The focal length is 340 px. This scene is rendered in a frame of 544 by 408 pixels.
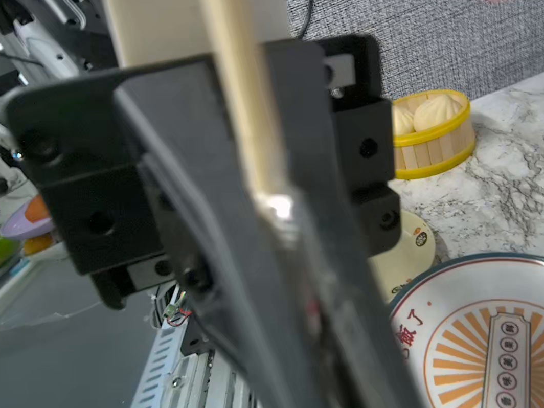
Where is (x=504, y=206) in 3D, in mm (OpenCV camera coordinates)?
(277, 3, 371)

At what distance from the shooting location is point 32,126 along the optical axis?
8.3cm

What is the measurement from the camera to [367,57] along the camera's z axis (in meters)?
0.102

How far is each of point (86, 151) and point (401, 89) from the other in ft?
2.309

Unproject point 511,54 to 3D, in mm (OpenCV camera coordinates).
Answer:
(494, -288, 630)

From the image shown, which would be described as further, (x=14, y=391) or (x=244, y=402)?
(x=14, y=391)

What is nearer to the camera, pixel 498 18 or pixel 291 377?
pixel 291 377

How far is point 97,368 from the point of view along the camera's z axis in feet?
1.506

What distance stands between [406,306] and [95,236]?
28.0cm

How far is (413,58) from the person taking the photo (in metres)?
0.650

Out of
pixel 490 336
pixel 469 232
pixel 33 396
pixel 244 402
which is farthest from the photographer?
pixel 33 396

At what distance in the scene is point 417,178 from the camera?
0.491 meters

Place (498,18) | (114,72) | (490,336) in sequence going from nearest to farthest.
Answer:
1. (114,72)
2. (490,336)
3. (498,18)

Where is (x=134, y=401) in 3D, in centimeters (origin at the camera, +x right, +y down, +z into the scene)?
(-13.7, 19.0, 38.8)

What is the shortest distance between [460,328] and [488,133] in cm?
36.5

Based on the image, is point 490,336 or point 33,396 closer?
point 490,336

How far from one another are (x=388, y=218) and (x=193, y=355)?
346 millimetres

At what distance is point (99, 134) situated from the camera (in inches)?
3.39

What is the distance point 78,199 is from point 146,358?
0.394 metres

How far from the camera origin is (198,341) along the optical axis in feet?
1.327

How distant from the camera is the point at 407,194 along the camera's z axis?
0.473 meters

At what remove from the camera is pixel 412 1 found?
1.983 feet

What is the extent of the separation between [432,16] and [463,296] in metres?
0.545
